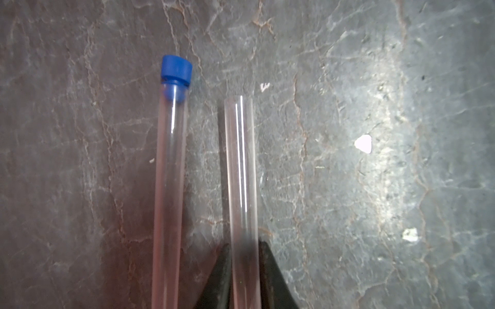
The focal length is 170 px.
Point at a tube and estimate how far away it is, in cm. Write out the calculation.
Position in the image: (239, 125)
Opposite edges: (229, 203), (256, 201)
Span in the image = √((256 - 229)² + (203 - 201)²) = 27 px
Actual span ≈ 1.6 cm
Depth = focal length · actual span / span in the image = 170 · 1.6 / 27 = 10.1 cm
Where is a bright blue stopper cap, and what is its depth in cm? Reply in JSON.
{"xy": [176, 67], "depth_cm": 9.1}
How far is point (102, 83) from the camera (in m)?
0.11
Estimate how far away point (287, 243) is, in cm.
9.6
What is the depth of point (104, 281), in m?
0.12
